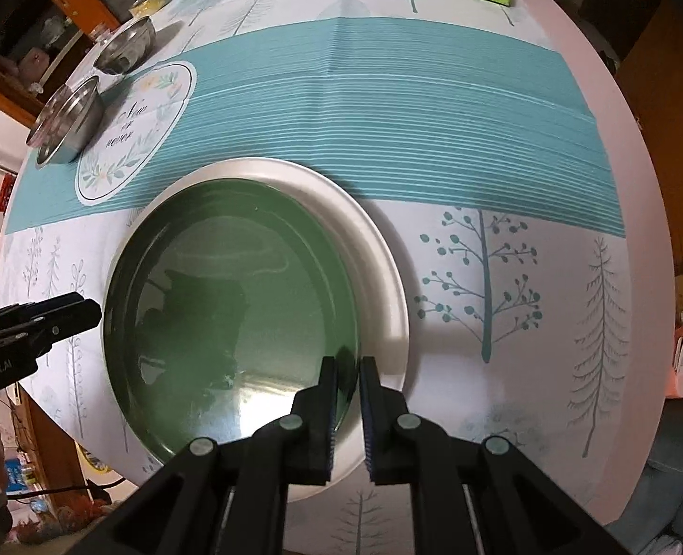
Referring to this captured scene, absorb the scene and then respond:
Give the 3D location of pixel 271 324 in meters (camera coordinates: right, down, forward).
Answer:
(-0.038, 0.025, 0.154)

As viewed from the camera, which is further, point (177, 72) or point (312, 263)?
point (177, 72)

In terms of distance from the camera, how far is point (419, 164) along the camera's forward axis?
0.572 ft

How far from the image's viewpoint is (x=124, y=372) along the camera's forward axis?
0.511 ft

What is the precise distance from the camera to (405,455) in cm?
6.7

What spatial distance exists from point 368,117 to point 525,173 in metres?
0.119

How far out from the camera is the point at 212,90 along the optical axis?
0.217m

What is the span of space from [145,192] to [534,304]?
1.024 feet

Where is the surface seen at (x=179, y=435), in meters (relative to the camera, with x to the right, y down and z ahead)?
(-0.107, 0.102, 0.147)

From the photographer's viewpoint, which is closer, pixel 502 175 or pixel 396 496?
pixel 396 496

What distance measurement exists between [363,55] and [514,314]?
238mm

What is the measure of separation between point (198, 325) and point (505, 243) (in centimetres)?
19.6

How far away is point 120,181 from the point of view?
21.5 cm

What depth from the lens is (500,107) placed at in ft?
0.572

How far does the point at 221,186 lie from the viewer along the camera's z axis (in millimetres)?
158

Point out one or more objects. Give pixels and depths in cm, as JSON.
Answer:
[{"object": "green plate", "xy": [232, 305], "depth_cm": 16.0}, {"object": "white plate", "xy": [384, 267], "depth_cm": 15.0}]

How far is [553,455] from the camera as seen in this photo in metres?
0.128

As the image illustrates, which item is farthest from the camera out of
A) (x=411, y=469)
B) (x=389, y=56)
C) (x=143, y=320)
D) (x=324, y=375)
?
(x=389, y=56)
